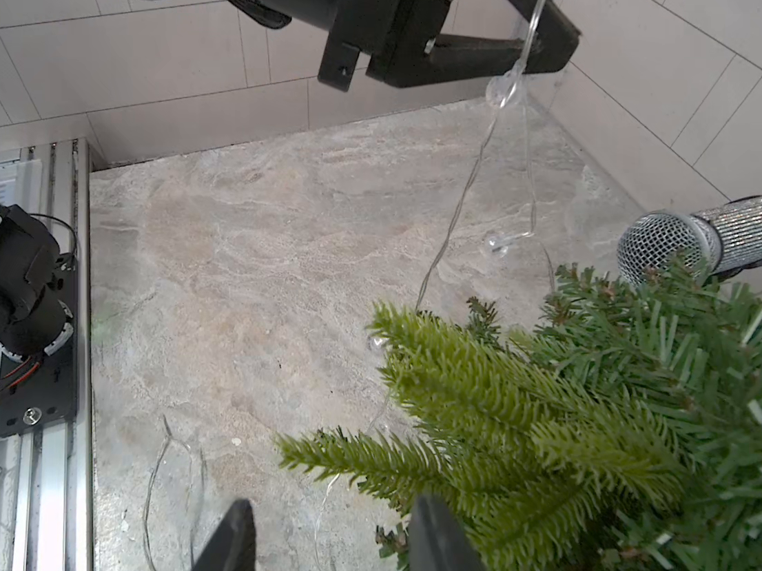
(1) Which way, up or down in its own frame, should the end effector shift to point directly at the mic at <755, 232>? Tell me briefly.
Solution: Go down.
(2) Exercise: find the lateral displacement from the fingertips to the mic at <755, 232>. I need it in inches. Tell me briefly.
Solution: Just about 10.3 inches right.
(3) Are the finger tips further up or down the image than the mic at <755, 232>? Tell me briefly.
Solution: In the image, the finger tips appear further down.
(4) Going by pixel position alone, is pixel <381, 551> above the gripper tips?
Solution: No.
